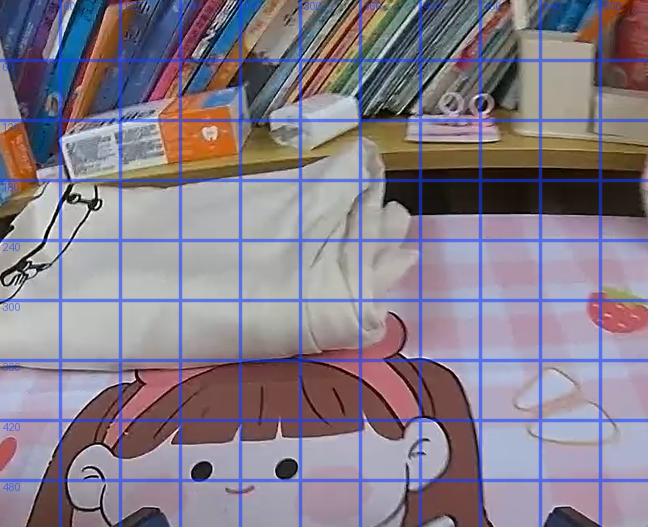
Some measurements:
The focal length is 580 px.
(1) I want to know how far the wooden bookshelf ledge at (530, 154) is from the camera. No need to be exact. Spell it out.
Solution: thirty-nine centimetres
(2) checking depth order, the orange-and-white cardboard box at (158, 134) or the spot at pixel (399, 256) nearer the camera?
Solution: the spot at pixel (399, 256)
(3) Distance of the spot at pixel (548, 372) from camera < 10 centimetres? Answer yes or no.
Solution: no
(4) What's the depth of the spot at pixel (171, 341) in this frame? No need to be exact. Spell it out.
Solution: twenty-eight centimetres
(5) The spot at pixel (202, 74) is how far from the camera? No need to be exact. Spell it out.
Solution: forty-five centimetres
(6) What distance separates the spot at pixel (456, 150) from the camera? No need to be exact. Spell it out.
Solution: thirty-nine centimetres
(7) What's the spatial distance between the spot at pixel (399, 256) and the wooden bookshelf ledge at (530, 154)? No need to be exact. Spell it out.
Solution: fourteen centimetres
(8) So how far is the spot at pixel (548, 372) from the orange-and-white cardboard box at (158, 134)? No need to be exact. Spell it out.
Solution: thirty-two centimetres
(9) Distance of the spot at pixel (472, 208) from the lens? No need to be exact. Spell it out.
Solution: forty-two centimetres
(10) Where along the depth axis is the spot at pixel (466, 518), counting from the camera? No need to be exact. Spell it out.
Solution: twenty centimetres
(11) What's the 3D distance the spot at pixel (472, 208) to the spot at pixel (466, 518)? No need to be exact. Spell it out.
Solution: twenty-seven centimetres
